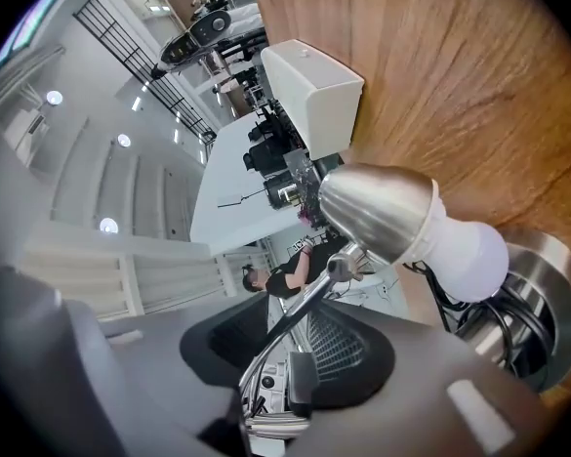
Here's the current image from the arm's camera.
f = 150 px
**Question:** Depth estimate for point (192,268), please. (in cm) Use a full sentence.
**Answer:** From the viewpoint of this photo, point (192,268) is 229.2 centimeters away.

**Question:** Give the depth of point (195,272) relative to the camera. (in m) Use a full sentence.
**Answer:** Point (195,272) is at a depth of 2.318 meters.

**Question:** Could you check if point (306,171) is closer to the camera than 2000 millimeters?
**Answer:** Yes.

